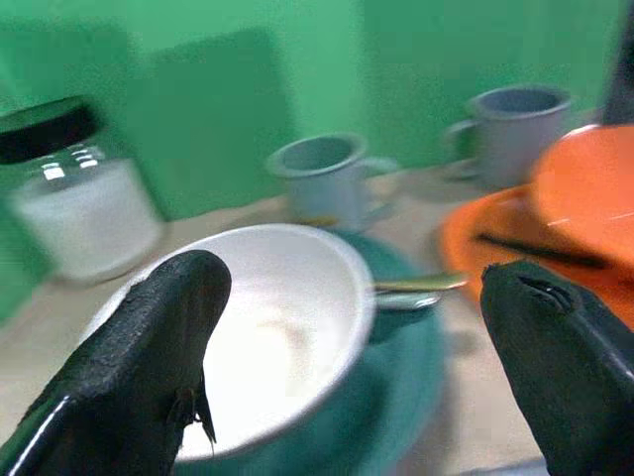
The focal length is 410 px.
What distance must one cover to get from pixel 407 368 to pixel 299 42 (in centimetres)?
31.1

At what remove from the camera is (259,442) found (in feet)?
0.56

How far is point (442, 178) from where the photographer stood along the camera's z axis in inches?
17.14

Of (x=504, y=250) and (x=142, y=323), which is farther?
(x=504, y=250)

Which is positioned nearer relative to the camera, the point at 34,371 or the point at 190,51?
the point at 34,371

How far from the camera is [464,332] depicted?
26.5cm

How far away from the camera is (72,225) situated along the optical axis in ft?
1.19

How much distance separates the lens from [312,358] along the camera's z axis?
246 millimetres

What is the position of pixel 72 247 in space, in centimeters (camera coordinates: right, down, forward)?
(-23.1, 0.8, 37.3)

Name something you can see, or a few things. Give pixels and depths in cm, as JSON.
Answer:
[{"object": "teal plate", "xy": [405, 398], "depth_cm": 21.4}, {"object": "metal spoon", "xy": [422, 289], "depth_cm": 25.5}, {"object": "white bowl", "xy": [267, 337], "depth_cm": 27.2}]

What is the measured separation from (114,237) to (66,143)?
95 mm

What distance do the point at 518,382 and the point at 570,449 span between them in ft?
0.05

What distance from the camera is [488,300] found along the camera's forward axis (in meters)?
0.10

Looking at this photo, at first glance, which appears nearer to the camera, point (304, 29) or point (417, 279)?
point (417, 279)

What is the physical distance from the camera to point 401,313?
260mm

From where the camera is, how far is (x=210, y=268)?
92 millimetres

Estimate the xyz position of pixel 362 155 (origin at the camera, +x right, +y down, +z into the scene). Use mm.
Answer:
(36, -73, 348)
